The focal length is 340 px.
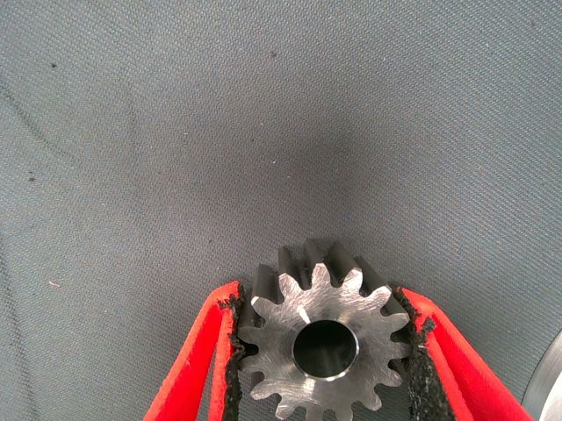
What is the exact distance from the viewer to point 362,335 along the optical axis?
0.255 feet

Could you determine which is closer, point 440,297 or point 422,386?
point 422,386

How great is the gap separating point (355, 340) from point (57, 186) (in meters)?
0.089

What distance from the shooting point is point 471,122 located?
0.317 feet

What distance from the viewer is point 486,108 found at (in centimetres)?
9.6

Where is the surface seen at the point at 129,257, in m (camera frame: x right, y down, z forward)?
(-0.045, 0.013, 0.098)

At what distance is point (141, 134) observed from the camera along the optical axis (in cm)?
9.2

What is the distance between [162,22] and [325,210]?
2.61 inches

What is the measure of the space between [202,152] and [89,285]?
51 millimetres

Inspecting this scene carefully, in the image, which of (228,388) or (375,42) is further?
(375,42)

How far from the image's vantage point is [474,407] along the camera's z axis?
0.065 m

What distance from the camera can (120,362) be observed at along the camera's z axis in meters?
0.103

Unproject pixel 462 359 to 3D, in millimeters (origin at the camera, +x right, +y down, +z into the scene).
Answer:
(36, 30, 70)

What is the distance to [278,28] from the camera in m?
0.090

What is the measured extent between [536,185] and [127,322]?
0.128 metres

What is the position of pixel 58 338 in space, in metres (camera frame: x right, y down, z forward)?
(-0.068, 0.037, 0.101)

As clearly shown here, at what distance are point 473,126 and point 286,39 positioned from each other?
0.058 metres

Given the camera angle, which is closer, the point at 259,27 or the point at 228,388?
the point at 228,388

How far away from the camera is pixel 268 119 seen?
0.094m

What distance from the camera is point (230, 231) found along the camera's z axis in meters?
0.098

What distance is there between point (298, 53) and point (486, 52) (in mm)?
52
